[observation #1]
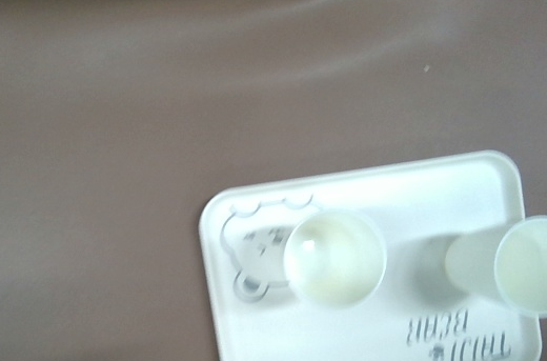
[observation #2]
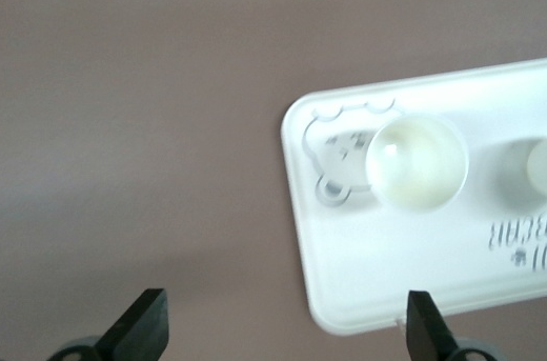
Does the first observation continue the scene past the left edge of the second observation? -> No
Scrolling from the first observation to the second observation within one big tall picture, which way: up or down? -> Down
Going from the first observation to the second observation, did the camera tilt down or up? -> Down
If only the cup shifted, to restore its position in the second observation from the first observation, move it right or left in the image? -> Right
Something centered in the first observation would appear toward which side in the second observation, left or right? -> Right
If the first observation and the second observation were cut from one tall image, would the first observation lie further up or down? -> Up
